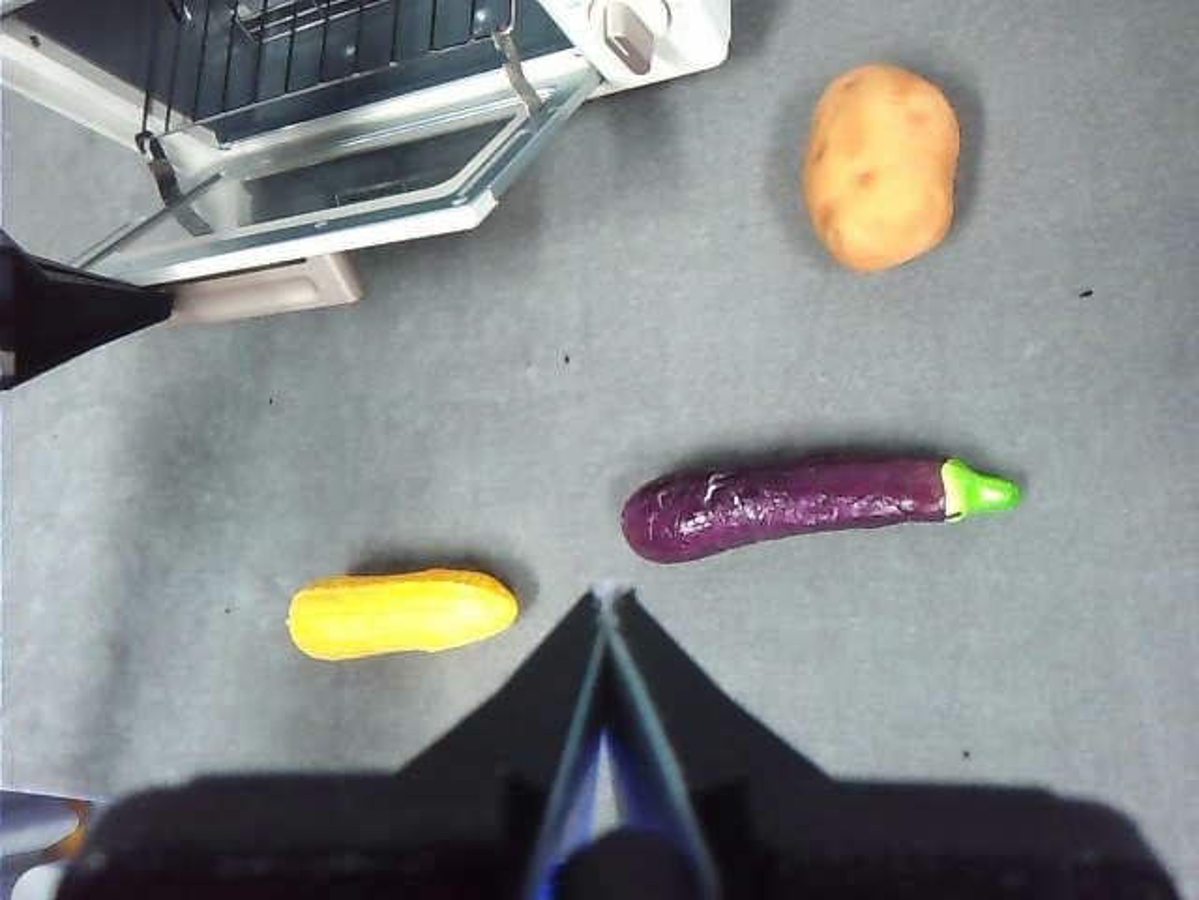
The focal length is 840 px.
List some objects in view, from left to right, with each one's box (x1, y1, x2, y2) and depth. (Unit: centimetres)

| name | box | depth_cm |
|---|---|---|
| white toaster oven | [0, 0, 731, 285] | 50.4 |
| yellow corn cob | [287, 570, 517, 660] | 44.6 |
| purple eggplant | [622, 454, 1019, 562] | 37.7 |
| brown potato | [804, 64, 959, 270] | 35.4 |

